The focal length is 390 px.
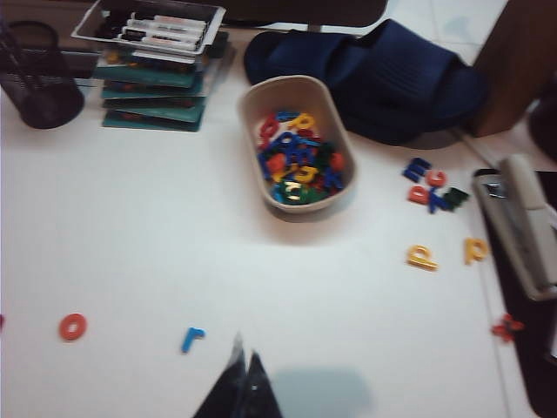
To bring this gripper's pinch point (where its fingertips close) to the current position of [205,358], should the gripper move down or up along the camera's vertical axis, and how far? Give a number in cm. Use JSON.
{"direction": "down", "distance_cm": 10.7}

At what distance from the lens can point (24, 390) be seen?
35.9cm

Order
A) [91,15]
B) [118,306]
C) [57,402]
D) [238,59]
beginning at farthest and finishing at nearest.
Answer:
[238,59] → [91,15] → [118,306] → [57,402]

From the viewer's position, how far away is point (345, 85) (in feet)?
1.585

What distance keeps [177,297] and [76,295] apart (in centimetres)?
10.3

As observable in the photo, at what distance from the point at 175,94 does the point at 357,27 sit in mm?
325

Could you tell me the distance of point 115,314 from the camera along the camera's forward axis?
399 millimetres

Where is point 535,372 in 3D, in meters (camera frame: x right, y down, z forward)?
(0.242, 0.158, 0.379)

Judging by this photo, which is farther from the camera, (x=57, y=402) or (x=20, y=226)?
(x=20, y=226)

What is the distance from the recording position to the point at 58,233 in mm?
445

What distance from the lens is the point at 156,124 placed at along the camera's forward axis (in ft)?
1.751

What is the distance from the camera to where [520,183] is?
16.65 inches

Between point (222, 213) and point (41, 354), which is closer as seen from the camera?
point (41, 354)

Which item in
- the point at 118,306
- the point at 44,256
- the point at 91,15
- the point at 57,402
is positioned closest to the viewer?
the point at 57,402

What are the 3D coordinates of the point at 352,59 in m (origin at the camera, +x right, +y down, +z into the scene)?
(0.089, -0.190, 0.509)

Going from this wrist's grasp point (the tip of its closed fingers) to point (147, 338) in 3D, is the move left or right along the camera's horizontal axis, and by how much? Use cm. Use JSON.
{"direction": "left", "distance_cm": 12.4}

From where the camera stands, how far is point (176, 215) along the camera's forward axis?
1.516 ft

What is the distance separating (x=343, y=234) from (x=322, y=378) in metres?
0.157

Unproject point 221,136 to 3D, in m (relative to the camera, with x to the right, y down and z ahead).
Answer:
(-0.083, -0.095, 0.528)

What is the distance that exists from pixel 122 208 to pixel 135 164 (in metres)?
0.066

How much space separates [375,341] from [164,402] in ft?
0.676

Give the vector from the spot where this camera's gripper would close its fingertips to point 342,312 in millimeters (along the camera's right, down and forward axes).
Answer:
(70, 70, 312)

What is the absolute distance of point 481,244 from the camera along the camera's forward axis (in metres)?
0.450

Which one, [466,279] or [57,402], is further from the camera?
[466,279]

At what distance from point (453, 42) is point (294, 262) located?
1.571 ft

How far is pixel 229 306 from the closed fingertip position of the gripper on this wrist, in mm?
321

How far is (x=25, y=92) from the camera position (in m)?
0.485
